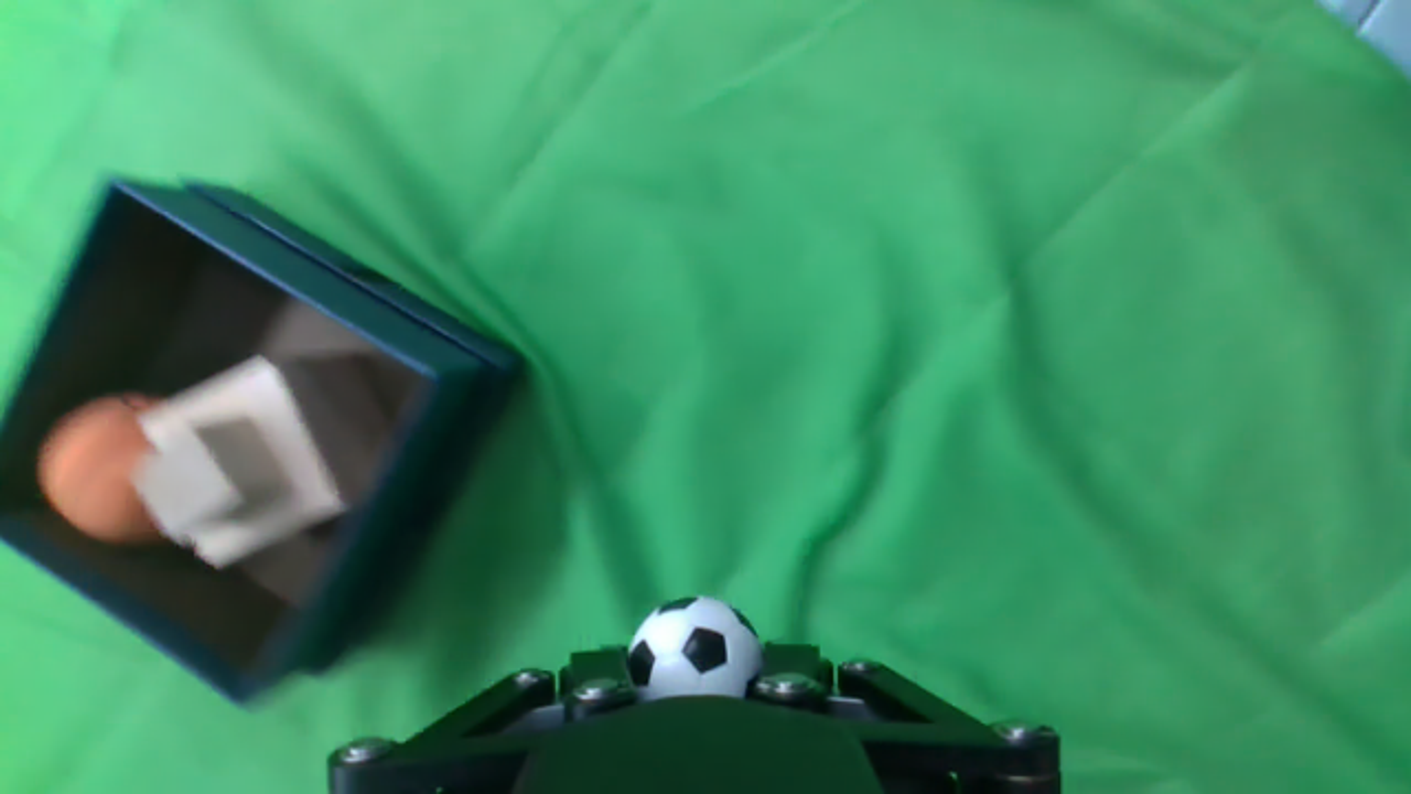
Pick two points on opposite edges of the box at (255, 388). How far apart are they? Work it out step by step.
Actual size: about 16.1 cm
Edge pixels: (121, 618), (337, 251)
Size in pixels = sqrt((337 - 121)^2 + (618 - 251)^2) = 426 px
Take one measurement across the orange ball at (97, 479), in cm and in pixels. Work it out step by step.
Actual size: about 5.4 cm
Edge pixels: (95, 401), (100, 540)
Size in pixels = sqrt((100 - 95)^2 + (540 - 401)^2) = 139 px
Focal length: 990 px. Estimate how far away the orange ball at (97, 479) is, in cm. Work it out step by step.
Distance from the camera = focal length * actual size / size in pixels = 990 * 5.4 / 139 = 38.5 cm
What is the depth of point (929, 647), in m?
0.400
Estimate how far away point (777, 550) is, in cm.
40.6
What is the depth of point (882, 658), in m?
0.403
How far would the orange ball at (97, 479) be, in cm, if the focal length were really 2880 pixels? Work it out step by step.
Distance from the camera = focal length * actual size / size in pixels = 2880 * 5.4 / 139 = 111.9 cm
